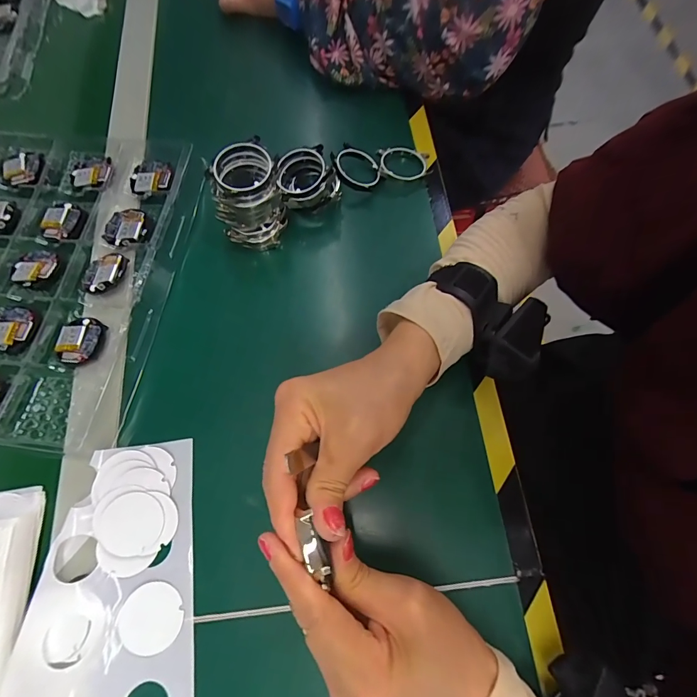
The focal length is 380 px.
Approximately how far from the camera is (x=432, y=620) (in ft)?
0.595

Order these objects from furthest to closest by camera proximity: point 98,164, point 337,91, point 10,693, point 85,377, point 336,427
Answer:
point 337,91 → point 98,164 → point 85,377 → point 10,693 → point 336,427

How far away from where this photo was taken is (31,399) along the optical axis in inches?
11.93

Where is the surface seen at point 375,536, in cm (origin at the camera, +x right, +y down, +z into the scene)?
(2.4, 16.2, 32.7)

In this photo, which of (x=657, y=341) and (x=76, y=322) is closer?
(x=657, y=341)

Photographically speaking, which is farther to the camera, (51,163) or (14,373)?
(51,163)

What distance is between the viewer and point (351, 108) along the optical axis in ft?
1.489

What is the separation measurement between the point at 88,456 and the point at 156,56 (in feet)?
1.533

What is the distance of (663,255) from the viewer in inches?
9.07

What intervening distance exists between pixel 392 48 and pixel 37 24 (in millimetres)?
456

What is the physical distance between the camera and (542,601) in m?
0.251

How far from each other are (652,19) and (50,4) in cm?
215.4

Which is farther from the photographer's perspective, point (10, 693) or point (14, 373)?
point (14, 373)

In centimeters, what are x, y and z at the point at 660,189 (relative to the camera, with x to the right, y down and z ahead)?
(18.0, -9.1, 21.9)

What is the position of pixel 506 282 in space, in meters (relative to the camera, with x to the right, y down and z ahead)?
(0.113, -0.047, 0.272)

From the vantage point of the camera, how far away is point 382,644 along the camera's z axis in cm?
16.9

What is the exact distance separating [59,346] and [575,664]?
419mm

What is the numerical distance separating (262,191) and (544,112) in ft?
1.793

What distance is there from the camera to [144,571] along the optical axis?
26.1cm

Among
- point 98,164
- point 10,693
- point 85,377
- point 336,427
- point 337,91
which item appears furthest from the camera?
point 337,91

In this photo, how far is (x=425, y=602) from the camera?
0.608ft

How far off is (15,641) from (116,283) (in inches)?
10.27

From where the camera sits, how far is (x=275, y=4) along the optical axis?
16.71 inches
